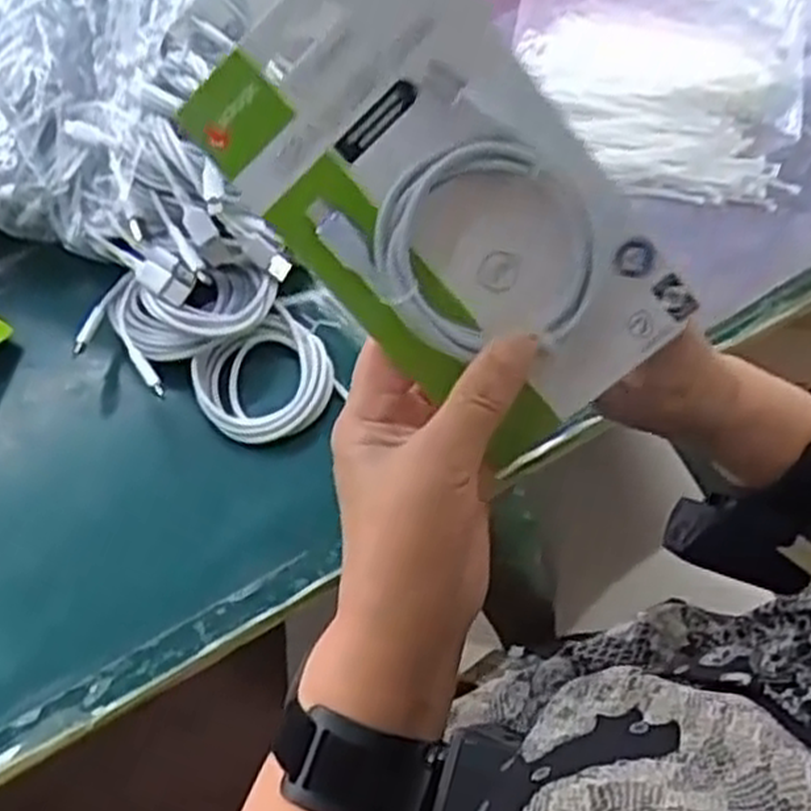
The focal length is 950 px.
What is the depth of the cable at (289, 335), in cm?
55.7
